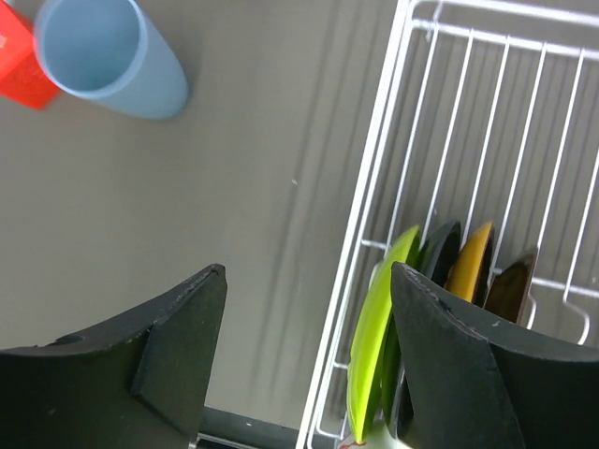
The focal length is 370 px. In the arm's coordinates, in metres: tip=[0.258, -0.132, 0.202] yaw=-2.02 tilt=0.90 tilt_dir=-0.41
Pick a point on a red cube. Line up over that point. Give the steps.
Red cube: pixel (25, 84)
Where the gripper would land: (318, 251)
Gap right in the image ≈ -0.263 m
Gap up in the image ≈ 0.152 m
Image right, in the arm's axes = (cos(yaw), sin(yaw)) = (cos(-2.02), sin(-2.02)) = (-0.434, -0.901)
Image up, in the arm's axes = (-sin(yaw), cos(yaw)) = (0.901, -0.434)
Move = gap right × image right + gap up × image up = -0.263 × (-0.434, -0.901) + 0.152 × (0.901, -0.434) = (0.251, 0.171) m
Goal = tip + move = (0.258, -0.132) + (0.251, 0.171) = (0.509, 0.039) m
Length of the move = √(0.251² + 0.171²) = 0.304 m
Lined up before the move (within 0.02 m)? 0.304 ≥ 0.02, so no
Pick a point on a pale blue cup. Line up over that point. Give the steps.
Pale blue cup: pixel (100, 50)
Where the gripper would land: (318, 251)
Gap right in the image ≈ -0.175 m
Gap up in the image ≈ 0.164 m
Image right, in the arm's axes = (cos(yaw), sin(yaw)) = (cos(-2.02), sin(-2.02)) = (-0.434, -0.901)
Image up, in the arm's axes = (-sin(yaw), cos(yaw)) = (0.901, -0.434)
Move = gap right × image right + gap up × image up = -0.175 × (-0.434, -0.901) + 0.164 × (0.901, -0.434) = (0.224, 0.086) m
Goal = tip + move = (0.258, -0.132) + (0.224, 0.086) = (0.482, -0.046) m
Length of the move = √(0.224² + 0.086²) = 0.240 m
Lined up before the move (within 0.02 m)? 0.240 ≥ 0.02, so no
